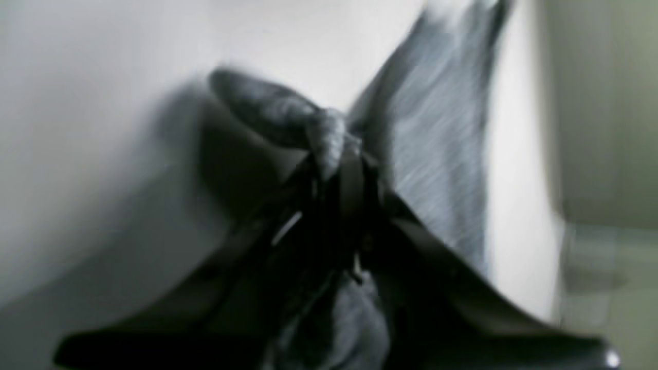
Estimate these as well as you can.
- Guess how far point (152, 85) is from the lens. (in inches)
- 4.2 in
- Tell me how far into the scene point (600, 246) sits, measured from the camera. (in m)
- 0.798 m
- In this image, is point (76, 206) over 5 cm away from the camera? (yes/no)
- yes
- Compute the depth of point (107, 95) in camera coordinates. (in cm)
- 9.7 cm
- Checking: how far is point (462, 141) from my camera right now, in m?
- 0.276 m
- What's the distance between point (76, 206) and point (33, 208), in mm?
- 10 mm
